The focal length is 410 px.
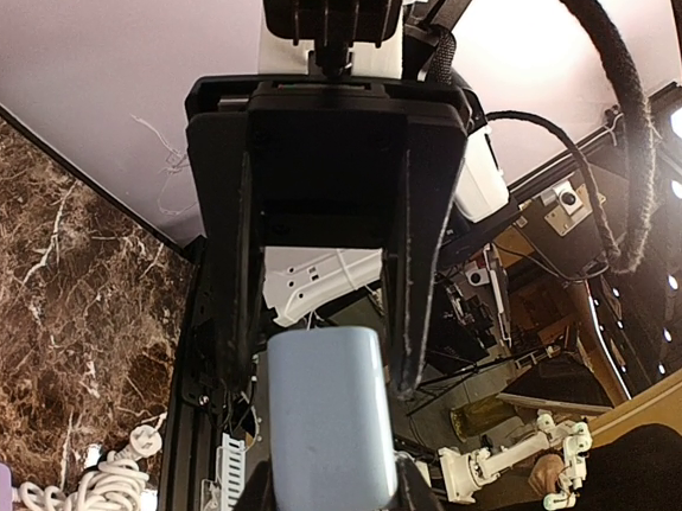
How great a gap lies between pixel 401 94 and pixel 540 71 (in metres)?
0.557

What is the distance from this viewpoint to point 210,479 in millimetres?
432

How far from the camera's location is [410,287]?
0.107 m

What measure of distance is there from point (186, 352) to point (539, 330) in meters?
4.216

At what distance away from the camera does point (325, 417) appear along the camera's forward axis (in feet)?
0.265

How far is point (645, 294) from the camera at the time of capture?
353.6 cm

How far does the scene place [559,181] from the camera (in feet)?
2.218

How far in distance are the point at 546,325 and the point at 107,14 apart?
14.909ft

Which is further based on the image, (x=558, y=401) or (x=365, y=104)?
(x=558, y=401)

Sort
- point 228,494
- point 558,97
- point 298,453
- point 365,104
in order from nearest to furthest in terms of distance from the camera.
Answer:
point 298,453
point 365,104
point 228,494
point 558,97

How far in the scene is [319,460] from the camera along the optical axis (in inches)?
2.98

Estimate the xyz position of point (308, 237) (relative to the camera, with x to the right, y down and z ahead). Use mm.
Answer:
(-13, -7, 165)

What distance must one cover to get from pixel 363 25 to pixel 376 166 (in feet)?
0.168

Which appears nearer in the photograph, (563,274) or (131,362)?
(131,362)

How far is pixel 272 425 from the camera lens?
0.082 metres

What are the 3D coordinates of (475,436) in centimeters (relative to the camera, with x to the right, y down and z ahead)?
(127.4, 170.2, 344.5)

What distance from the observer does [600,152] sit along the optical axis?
2.068ft

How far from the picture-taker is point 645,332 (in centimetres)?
353.2

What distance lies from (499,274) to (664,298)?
4212 millimetres

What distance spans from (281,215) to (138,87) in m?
0.485

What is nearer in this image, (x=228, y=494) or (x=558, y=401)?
(x=228, y=494)

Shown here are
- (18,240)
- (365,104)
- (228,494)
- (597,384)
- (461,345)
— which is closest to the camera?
(365,104)

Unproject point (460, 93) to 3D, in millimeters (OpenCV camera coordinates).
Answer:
(43, -59, 135)
